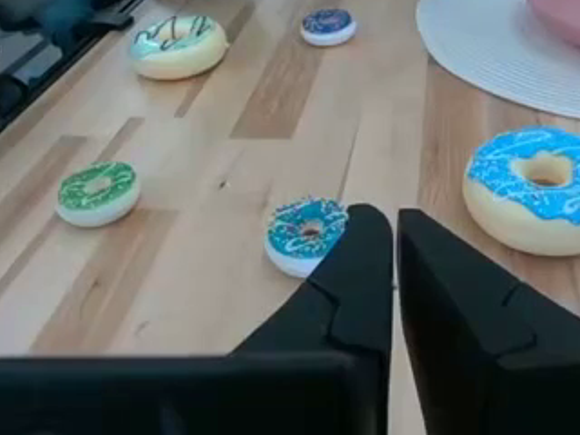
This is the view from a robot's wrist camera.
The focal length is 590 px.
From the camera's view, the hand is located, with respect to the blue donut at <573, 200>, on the left.
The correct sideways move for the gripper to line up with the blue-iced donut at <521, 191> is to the right.
